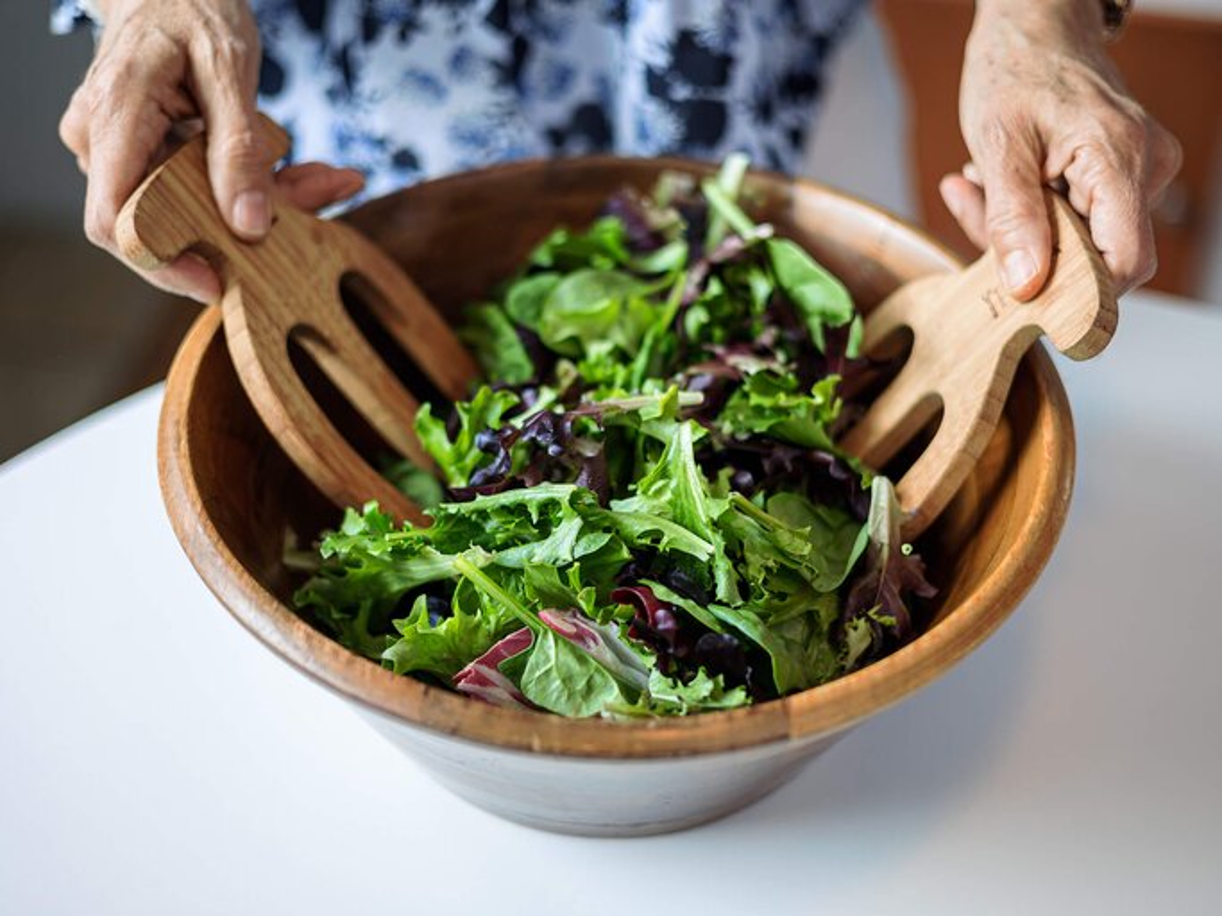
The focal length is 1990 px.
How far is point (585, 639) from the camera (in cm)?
62.2
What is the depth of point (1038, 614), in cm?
73.1
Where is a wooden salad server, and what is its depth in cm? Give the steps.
Position in the image: (303, 319)
Edge pixels: (163, 165), (428, 466)
Span in pixels = √((428 − 163)² + (466 − 165)²) = 401 px
Real span ≈ 14.2 cm
Distance from the camera = focal length × real span ÷ span in pixels = 1990 × 14.2 ÷ 401 = 70.5 cm
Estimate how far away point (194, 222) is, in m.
0.68
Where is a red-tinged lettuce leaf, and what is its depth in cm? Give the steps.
Position in the image: (884, 582)
Edge pixels: (875, 657), (890, 482)
Span in pixels = √((890 − 875)² + (657 − 482)²) = 176 px
Real span ≈ 5.8 cm
Distance from the camera = focal length × real span ÷ span in pixels = 1990 × 5.8 ÷ 176 = 65.6 cm
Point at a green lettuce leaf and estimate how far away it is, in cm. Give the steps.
Position in the image: (782, 410)
Edge pixels: (725, 407), (838, 415)
Span in pixels = √((838 − 725)² + (415 − 407)²) = 113 px
Real span ≈ 4.0 cm
Distance from the camera = focal length × real span ÷ span in pixels = 1990 × 4.0 ÷ 113 = 70.4 cm
